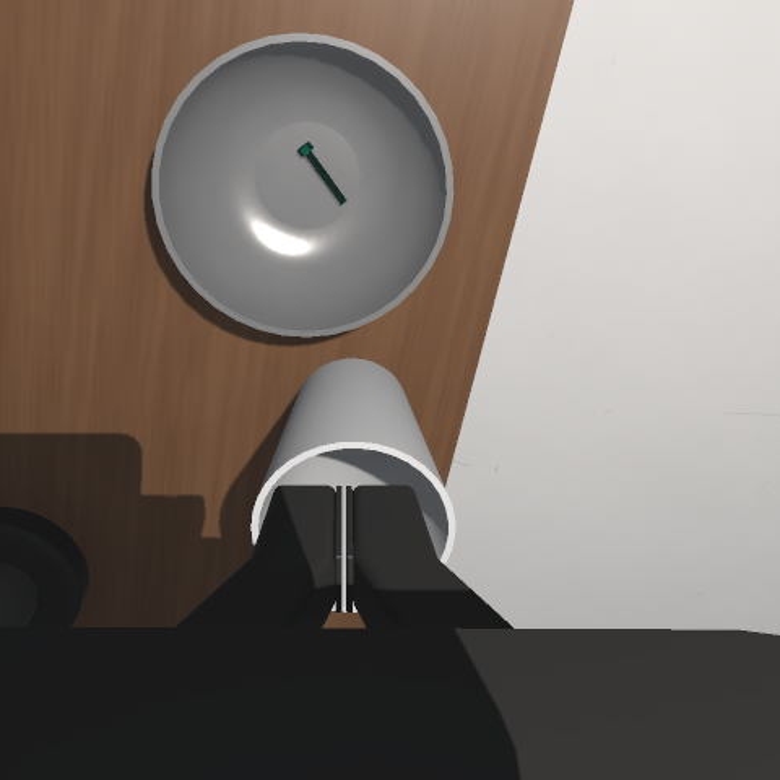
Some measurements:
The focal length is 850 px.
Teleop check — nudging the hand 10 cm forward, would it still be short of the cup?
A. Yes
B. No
A.
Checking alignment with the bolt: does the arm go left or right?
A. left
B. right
A.
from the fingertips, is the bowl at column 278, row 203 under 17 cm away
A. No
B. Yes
A.
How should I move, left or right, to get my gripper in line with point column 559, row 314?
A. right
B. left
A.
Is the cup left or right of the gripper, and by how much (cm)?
right 0.6 cm
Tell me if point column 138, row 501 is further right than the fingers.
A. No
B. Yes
A.
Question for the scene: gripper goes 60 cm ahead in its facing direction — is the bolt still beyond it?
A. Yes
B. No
B.
